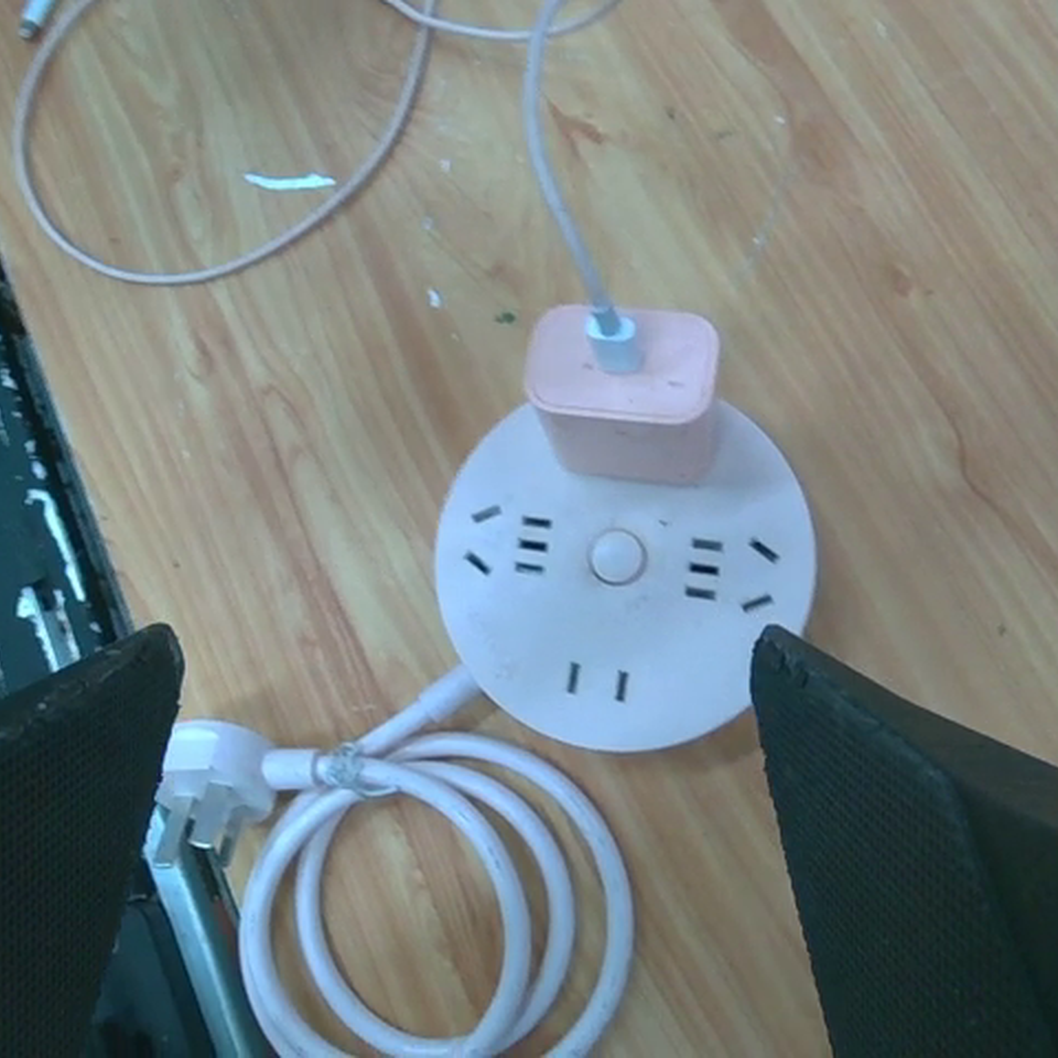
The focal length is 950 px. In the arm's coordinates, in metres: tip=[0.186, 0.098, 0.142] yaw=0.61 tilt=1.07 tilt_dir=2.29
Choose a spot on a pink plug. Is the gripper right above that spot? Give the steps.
Pink plug: at (629, 413)
Where the gripper would land: (553, 672)
Gap right in the picture ~ 0.024 m
Gap up in the picture ~ 0.055 m
Picture right, in the arm's axes = (cos(yaw), sin(yaw)) = (cos(0.61), sin(0.61)) = (0.820, 0.573)
Picture up, in the arm's axes = (-sin(yaw), cos(yaw)) = (-0.573, 0.820)
Move = gap right * picture right + gap up * picture up = 0.024 * (0.820, 0.573) + 0.055 * (-0.573, 0.820) = (-0.012, 0.059) m
Target = tip + move = (0.186, 0.098) + (-0.012, 0.059) = (0.174, 0.157) m
Length of the move = sqrt((-0.012)**2 + 0.059**2) = 0.060 m
Lined up (within 0.02 m)? 0.060 >= 0.02, so no
